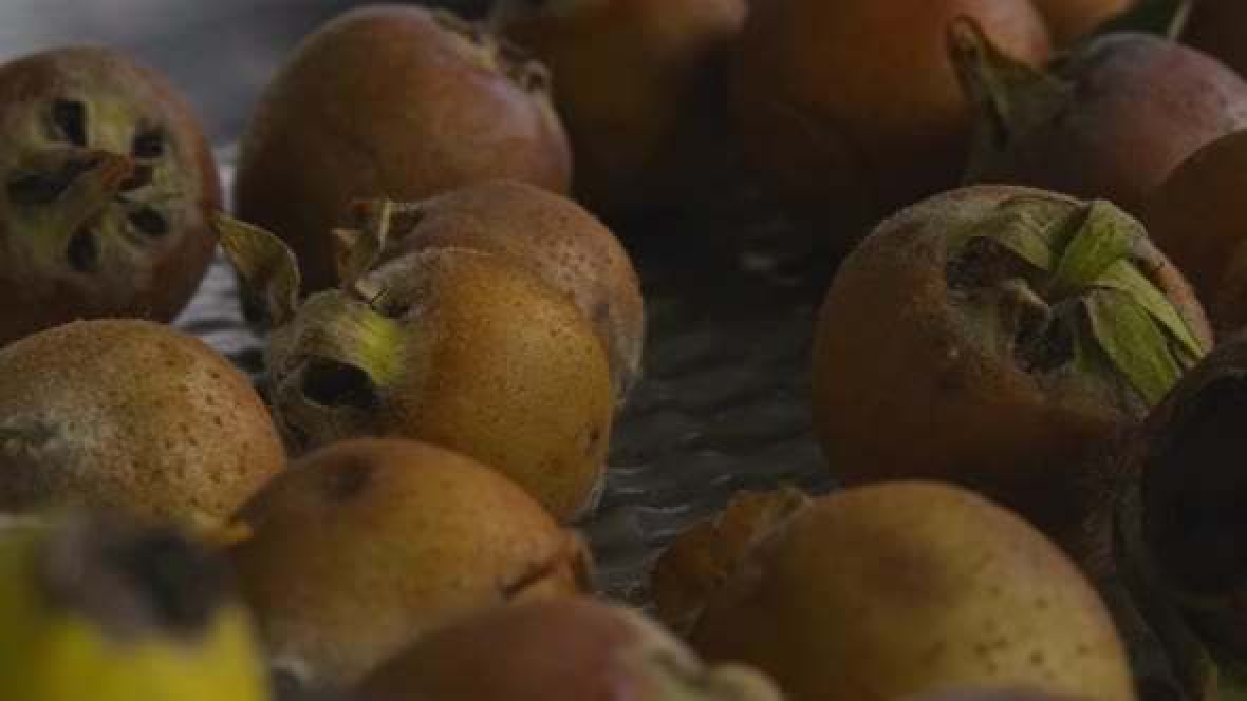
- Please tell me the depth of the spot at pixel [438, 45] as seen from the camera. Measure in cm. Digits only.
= 42.8
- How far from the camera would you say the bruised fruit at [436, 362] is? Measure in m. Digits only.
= 0.343
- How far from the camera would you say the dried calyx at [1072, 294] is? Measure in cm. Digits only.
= 34.2
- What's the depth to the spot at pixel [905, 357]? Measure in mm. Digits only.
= 345
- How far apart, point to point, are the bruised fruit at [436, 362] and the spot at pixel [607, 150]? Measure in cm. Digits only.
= 13.5
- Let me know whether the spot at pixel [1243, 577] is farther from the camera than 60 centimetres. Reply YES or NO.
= NO.
